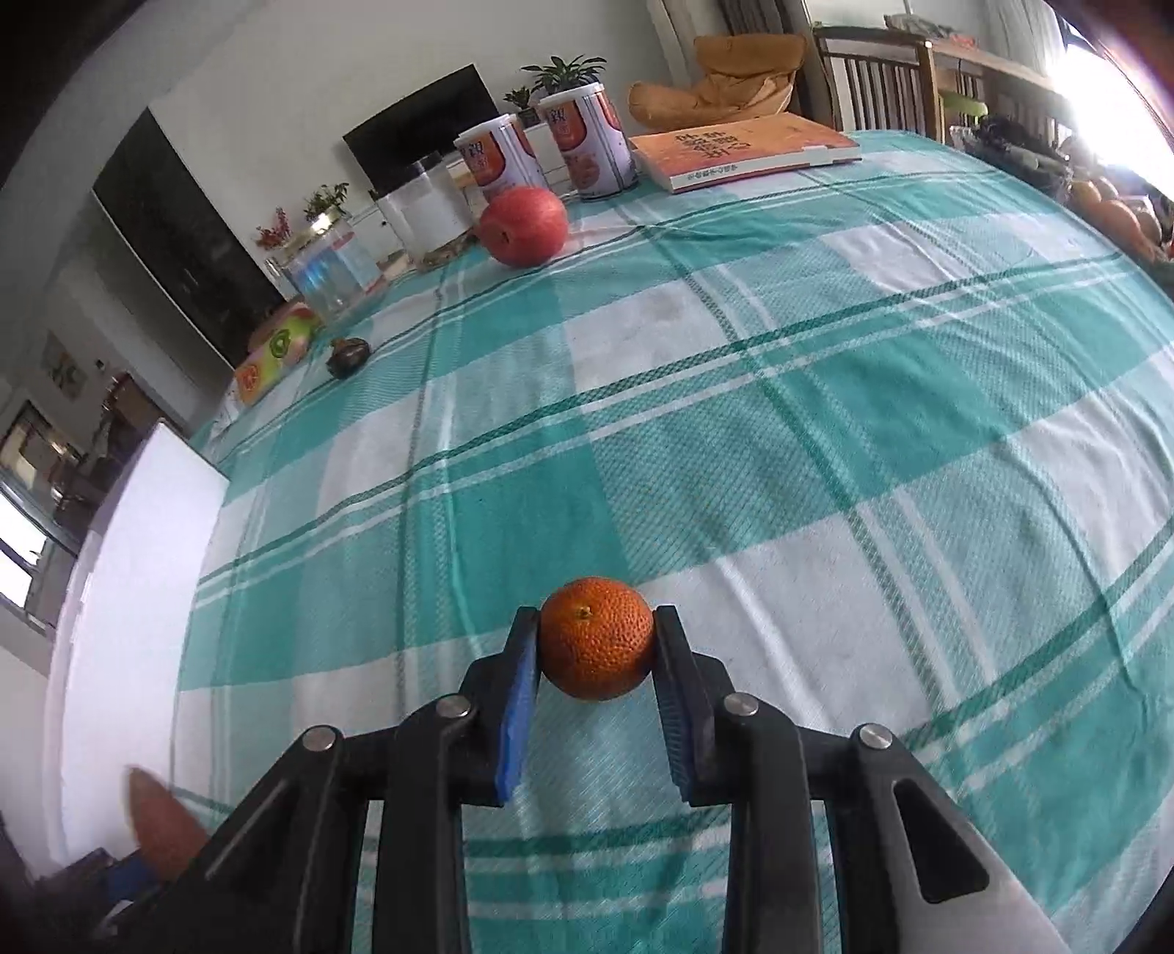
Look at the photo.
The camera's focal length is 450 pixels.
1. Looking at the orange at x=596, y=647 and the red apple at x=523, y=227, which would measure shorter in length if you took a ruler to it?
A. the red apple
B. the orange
B.
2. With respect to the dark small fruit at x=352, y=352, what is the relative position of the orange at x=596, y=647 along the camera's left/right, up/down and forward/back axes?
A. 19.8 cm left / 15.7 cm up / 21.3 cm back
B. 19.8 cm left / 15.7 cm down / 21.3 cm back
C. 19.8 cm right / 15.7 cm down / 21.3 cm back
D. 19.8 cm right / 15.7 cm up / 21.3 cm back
C.
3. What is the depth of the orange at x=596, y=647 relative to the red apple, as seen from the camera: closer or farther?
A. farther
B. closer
B.
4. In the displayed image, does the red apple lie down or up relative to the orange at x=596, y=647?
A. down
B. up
B.
